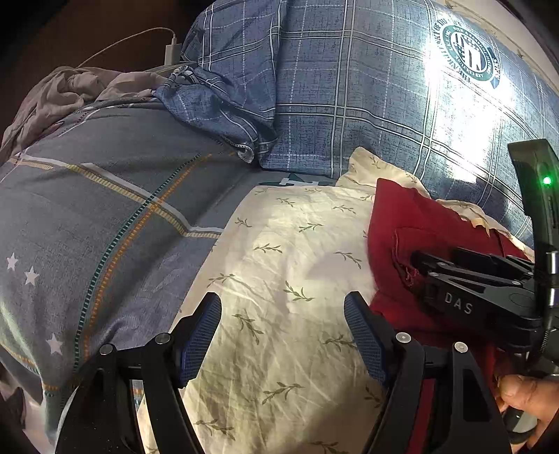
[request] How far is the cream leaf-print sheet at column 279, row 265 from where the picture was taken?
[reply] 190 mm
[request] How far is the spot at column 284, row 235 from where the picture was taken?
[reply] 217 mm
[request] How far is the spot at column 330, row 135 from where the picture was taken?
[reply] 314 mm
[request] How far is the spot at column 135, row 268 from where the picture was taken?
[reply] 172 mm
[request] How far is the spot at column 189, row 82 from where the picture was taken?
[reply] 271 mm
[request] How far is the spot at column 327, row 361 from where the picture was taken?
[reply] 126 mm
